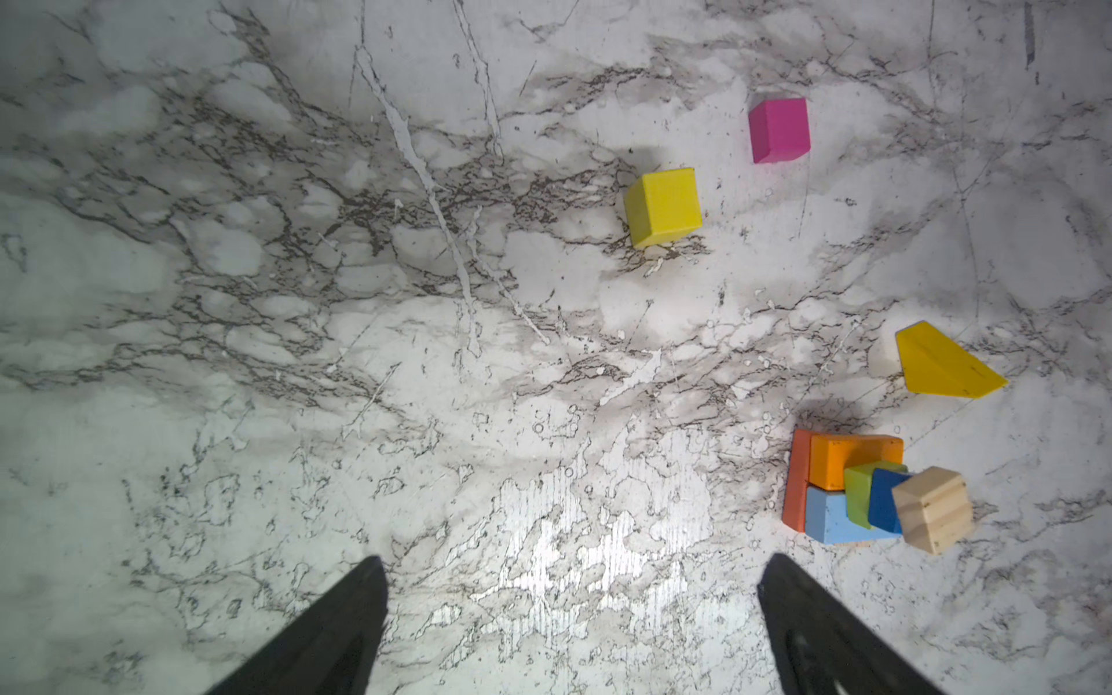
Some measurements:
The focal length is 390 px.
Q1. how wide the yellow-green cube at x=662, y=198 is?
(1) 0.04 m (2) 0.08 m (3) 0.02 m
A1. (1) 0.04 m

Q2. I want to know how far the yellow-green cube at x=662, y=198 is from the camera.
(1) 0.12 m (2) 0.20 m
A2. (2) 0.20 m

